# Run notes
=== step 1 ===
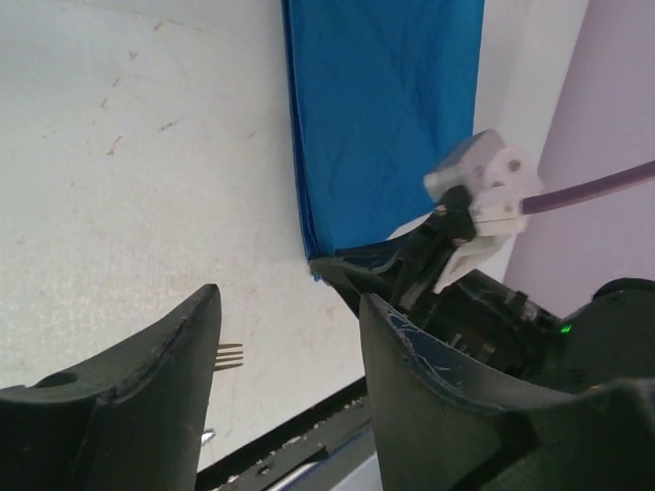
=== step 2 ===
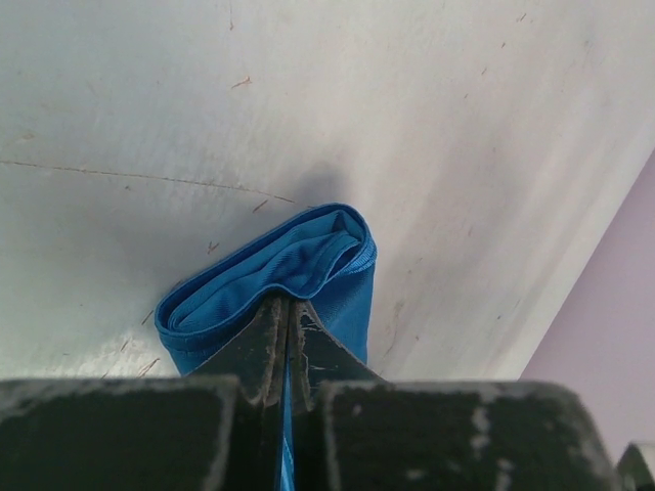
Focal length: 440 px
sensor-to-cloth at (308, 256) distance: 0.14 metres.
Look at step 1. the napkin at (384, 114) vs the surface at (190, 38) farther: The napkin at (384, 114).
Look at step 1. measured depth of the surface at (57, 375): 0.07 metres.
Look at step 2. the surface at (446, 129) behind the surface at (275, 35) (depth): 0.09 metres.
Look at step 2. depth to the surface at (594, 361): 0.75 metres.
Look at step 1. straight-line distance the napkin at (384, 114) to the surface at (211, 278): 0.20 metres.
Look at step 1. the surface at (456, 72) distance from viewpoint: 0.42 metres.
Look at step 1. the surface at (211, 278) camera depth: 0.28 metres.
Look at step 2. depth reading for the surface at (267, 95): 0.12 metres.
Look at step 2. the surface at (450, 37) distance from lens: 0.17 metres.
